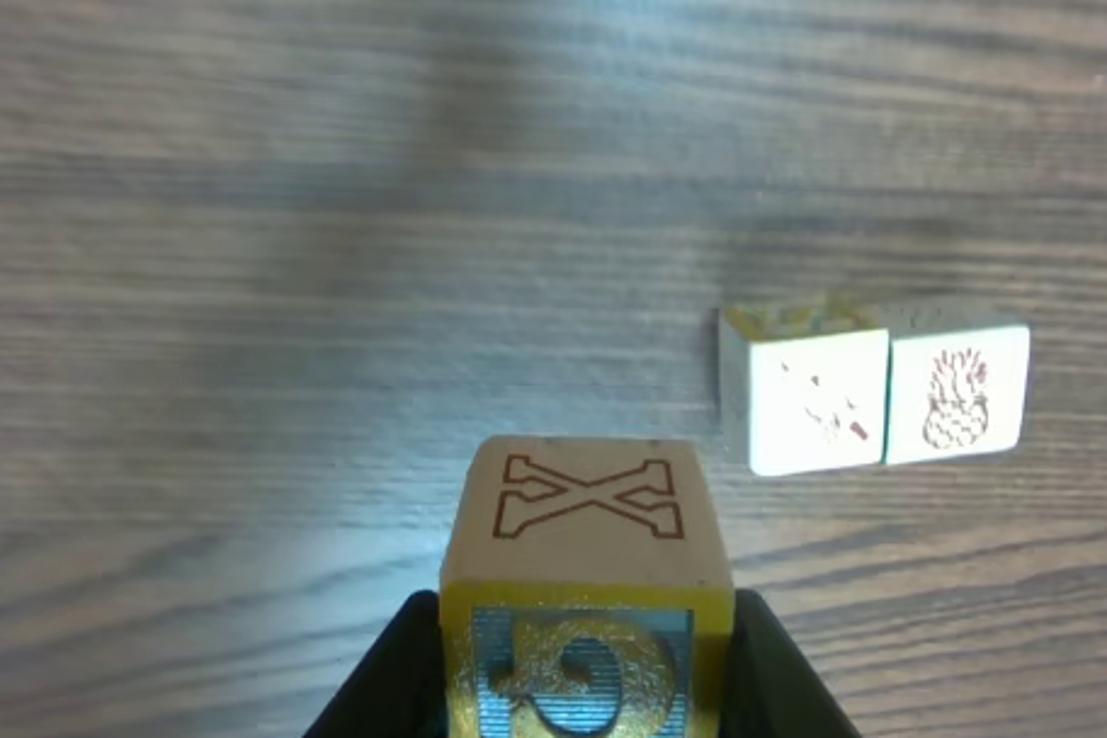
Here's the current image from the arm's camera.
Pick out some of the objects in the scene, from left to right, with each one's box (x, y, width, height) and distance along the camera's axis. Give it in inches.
white cube block: [719, 301, 170, 175], 6.5 in
white cube block: [864, 299, 165, 165], 6.6 in

